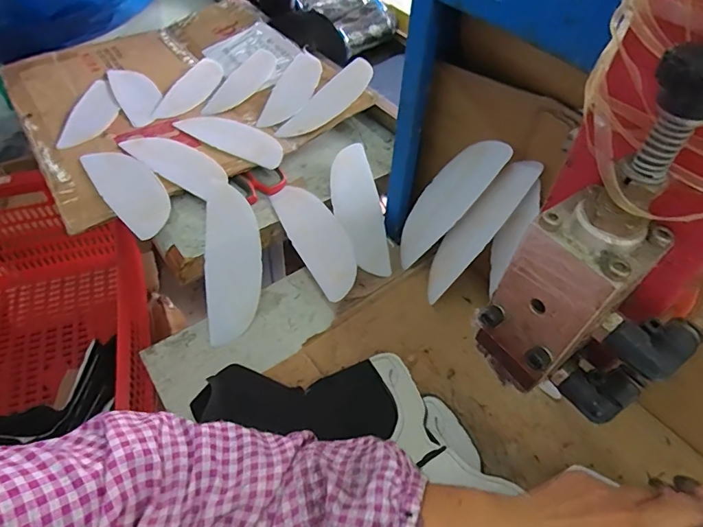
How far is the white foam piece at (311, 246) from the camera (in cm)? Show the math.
Endpoints: (285, 186), (351, 289)
Real span ~ 16.1 cm
Span in pixels = sqrt((351 - 285)**2 + (289 - 186)**2) = 122 px
Focal length ~ 460 px
Depth = focal length * real span / span in pixels = 460 * 16.1 / 122 = 60.7 cm
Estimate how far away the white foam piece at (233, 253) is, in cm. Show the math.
Endpoints: (226, 182), (226, 343)
Real span ~ 20.5 cm
Span in pixels = 343 - 182 = 161 px
Depth = focal length * real span / span in pixels = 460 * 20.5 / 161 = 58.6 cm
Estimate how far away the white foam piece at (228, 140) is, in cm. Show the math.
Endpoints: (177, 121), (281, 163)
Real span ~ 17.1 cm
Span in pixels = sqrt((281 - 177)**2 + (163 - 121)**2) = 112 px
Depth = focal length * real span / span in pixels = 460 * 17.1 / 112 = 70.2 cm
